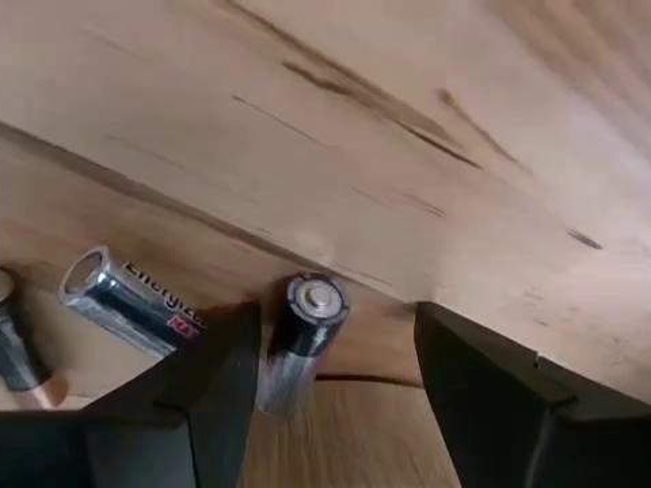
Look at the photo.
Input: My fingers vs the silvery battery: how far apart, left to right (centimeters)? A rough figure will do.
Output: left by 1
